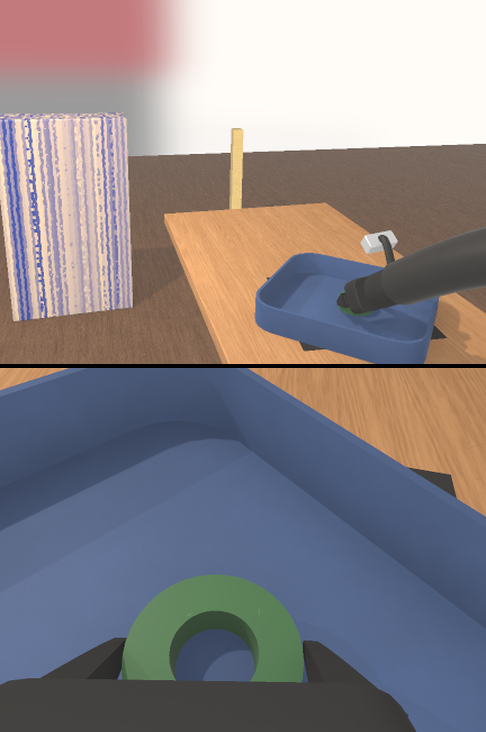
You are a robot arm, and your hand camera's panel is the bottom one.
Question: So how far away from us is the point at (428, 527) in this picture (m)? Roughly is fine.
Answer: 0.15 m

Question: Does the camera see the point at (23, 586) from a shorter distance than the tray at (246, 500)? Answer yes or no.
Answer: yes

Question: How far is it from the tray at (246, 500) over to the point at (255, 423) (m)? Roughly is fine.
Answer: 0.05 m

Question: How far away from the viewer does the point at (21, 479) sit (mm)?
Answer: 187 mm

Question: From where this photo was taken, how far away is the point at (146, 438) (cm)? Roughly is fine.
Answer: 21 cm

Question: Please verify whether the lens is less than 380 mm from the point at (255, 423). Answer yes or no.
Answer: yes

